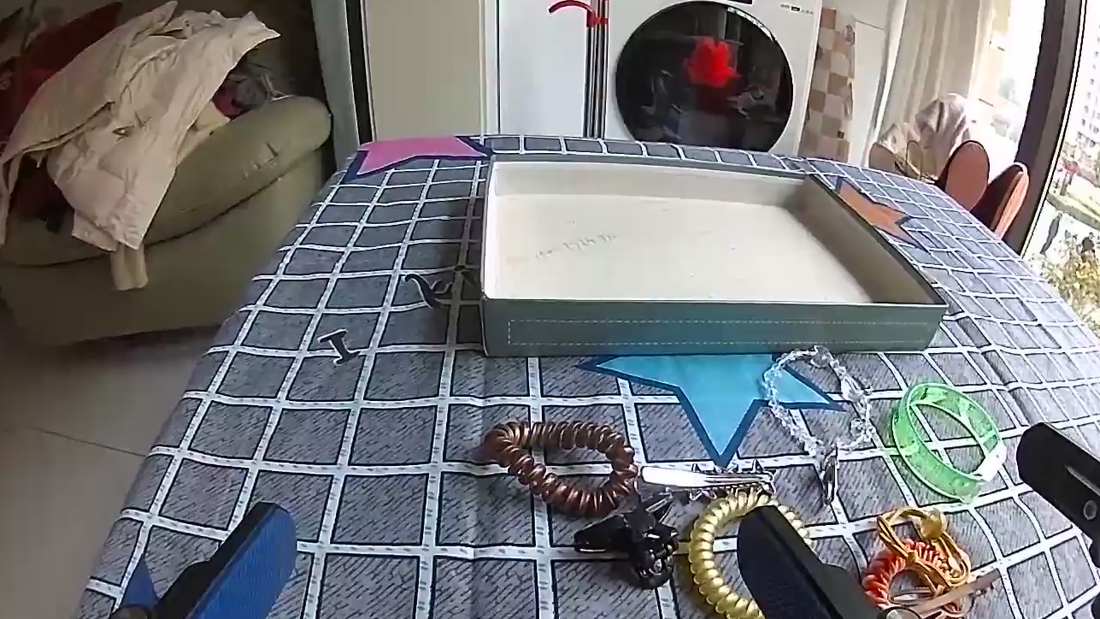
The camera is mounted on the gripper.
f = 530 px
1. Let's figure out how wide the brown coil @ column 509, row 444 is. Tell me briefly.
Best guess: 5.0 centimetres.
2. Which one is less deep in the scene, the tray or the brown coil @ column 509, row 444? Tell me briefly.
Should be the brown coil.
